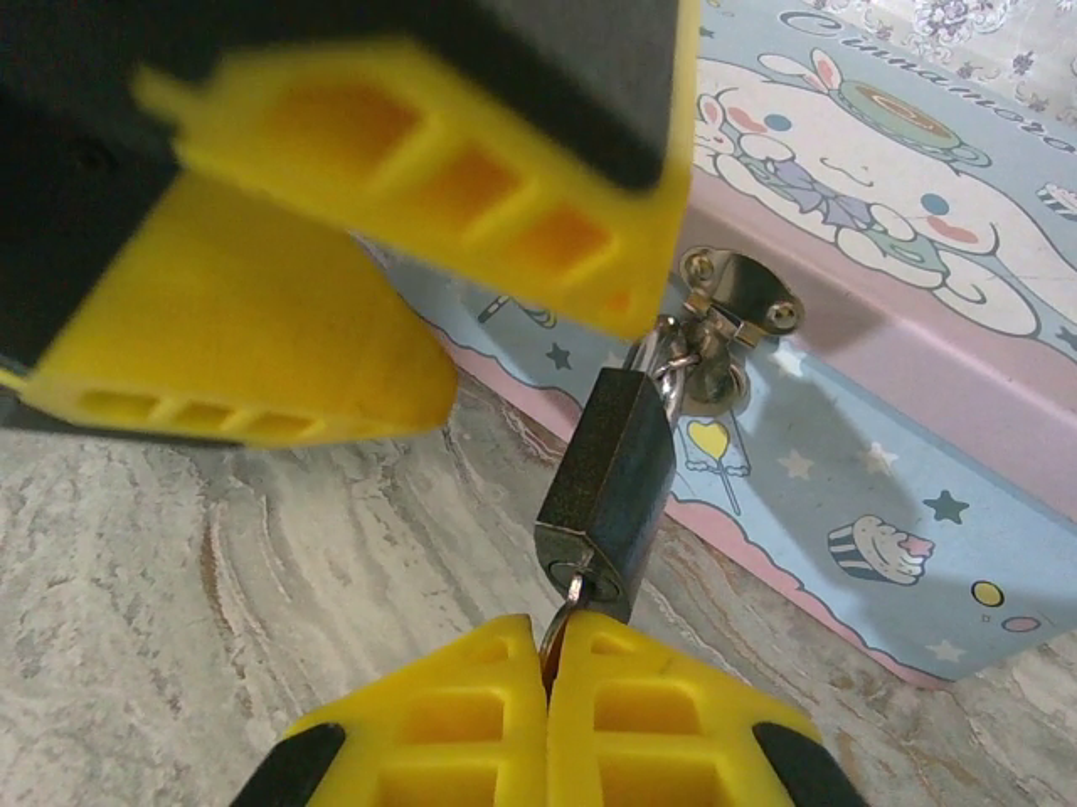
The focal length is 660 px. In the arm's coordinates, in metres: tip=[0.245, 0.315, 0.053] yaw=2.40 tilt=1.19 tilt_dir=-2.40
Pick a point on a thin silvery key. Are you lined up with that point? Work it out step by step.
Thin silvery key: at (571, 594)
Going straight down, the gripper lands at: (548, 652)
Error right in the picture ≈ 0.002 m
Error up in the picture ≈ 0.006 m
Picture right, in the arm's axes = (cos(yaw), sin(yaw)) = (cos(2.40), sin(2.40)) = (-0.737, 0.675)
Picture up, in the arm's axes = (-sin(yaw), cos(yaw)) = (-0.675, -0.737)
Move = error right × picture right + error up × picture up = 0.002 × (-0.737, 0.675) + 0.006 × (-0.675, -0.737) = (-0.006, -0.003) m
Target = tip + move = (0.245, 0.315) + (-0.006, -0.003) = (0.239, 0.312) m
Length of the move = √((-0.006)² + (-0.003)²) = 0.007 m
Lined up (within 0.02 m)? 0.007 < 0.02, so yes
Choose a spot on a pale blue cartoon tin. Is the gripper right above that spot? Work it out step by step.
Pale blue cartoon tin: at (875, 185)
Going straight down, the gripper lands at: (548, 652)
Error right in the picture ≈ 0.056 m
Error up in the picture ≈ 0.077 m
Picture right, in the arm's axes = (cos(yaw), sin(yaw)) = (cos(2.40), sin(2.40)) = (-0.737, 0.675)
Picture up, in the arm's axes = (-sin(yaw), cos(yaw)) = (-0.675, -0.737)
Move = error right × picture right + error up × picture up = 0.056 × (-0.737, 0.675) + 0.077 × (-0.675, -0.737) = (-0.093, -0.019) m
Target = tip + move = (0.245, 0.315) + (-0.093, -0.019) = (0.152, 0.296) m
Length of the move = √((-0.093)² + (-0.019)²) = 0.095 m
Lined up (within 0.02 m)? 0.095 ≥ 0.02, so no
